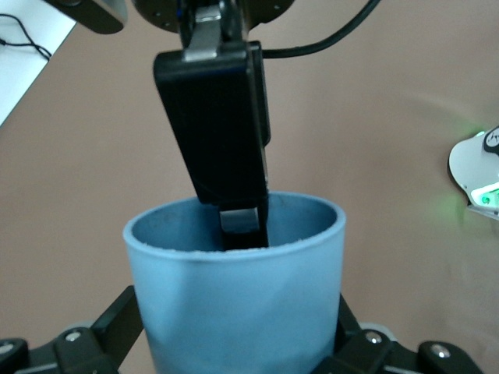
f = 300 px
Fingertips: closer than 41 mm to the light-blue cup at (x=245, y=311)?

no

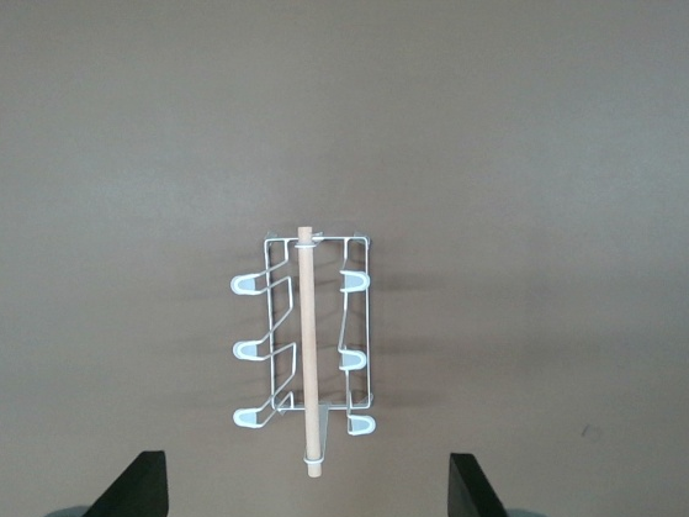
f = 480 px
Fingertips: closer than 200 mm to the wooden rod at (x=305, y=231)?

no

